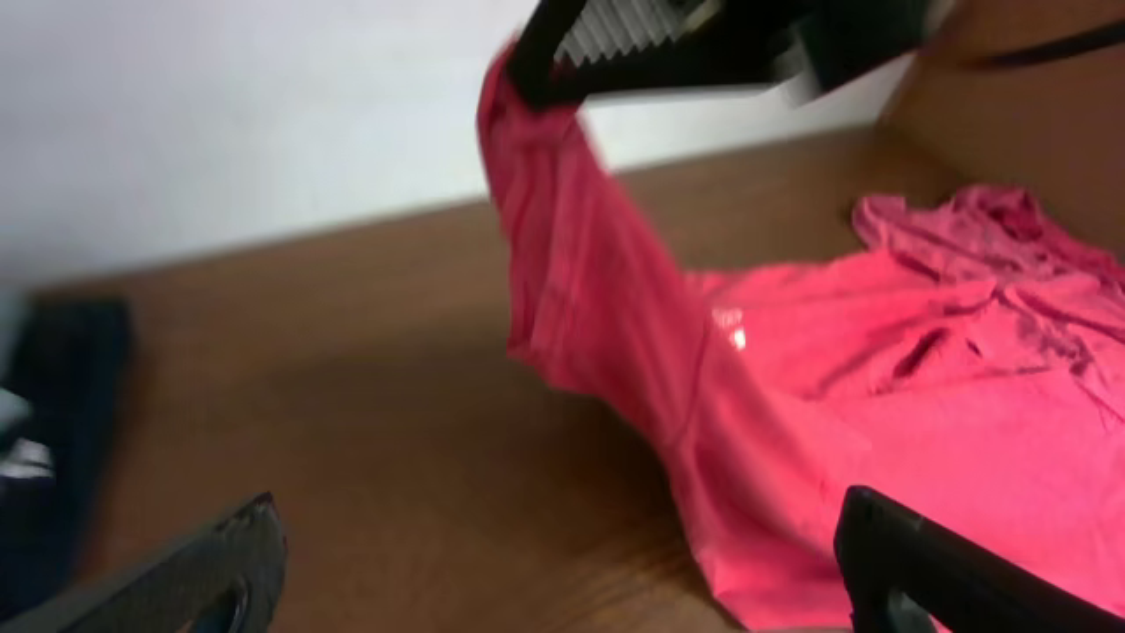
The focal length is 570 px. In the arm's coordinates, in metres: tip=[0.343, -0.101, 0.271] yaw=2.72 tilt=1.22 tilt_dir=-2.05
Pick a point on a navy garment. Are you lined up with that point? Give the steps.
Navy garment: pixel (72, 350)
Going straight down, the gripper lands: below the picture
Gap right in the picture ≈ -0.281 m
Gap up in the picture ≈ 0.190 m
Picture right, in the arm's axes = (cos(yaw), sin(yaw)) = (cos(2.72), sin(2.72)) = (-0.912, 0.409)
Picture up, in the arm's axes = (-sin(yaw), cos(yaw)) = (-0.409, -0.912)
Move = gap right × picture right + gap up × picture up = -0.281 × (-0.912, 0.409) + 0.190 × (-0.409, -0.912) = (0.179, -0.288) m
New position = tip + move = (0.343, -0.101) + (0.179, -0.288) = (0.522, -0.389) m
Length of the move = √(0.179² + (-0.288)²) = 0.339 m
Lined up (within 0.02 m)? 0.339 ≥ 0.02, so no
